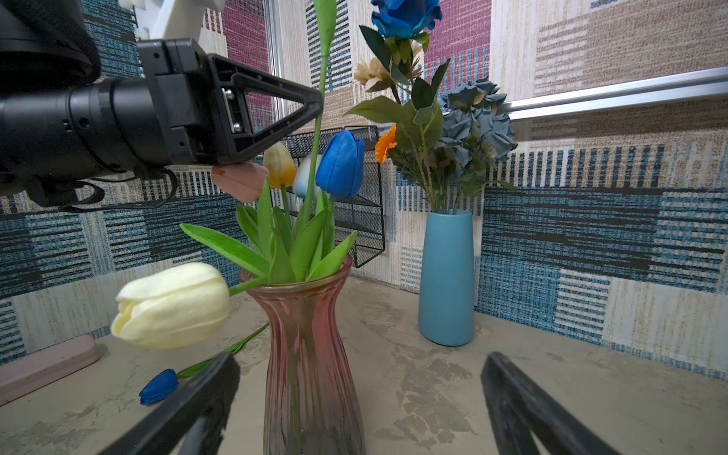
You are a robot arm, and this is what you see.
With one ping from a sonar on the camera, would it pick up the echo off the yellow tulip seen at x=279, y=165 before the one off the tall blue vase? Answer: yes
From the camera's view, which of the two is not the rightmost: the tall blue vase or the yellow tulip seen at x=279, y=165? Answer: the yellow tulip
In a camera frame with z pointing forward, is the z-offset from the tall blue vase to the blue tulip seen at x=339, y=174 negative or positive? Answer: negative
If a perception system reported the tall blue vase's side relative to the gripper in the camera view without error, which side would it report, right or left? Answer: right
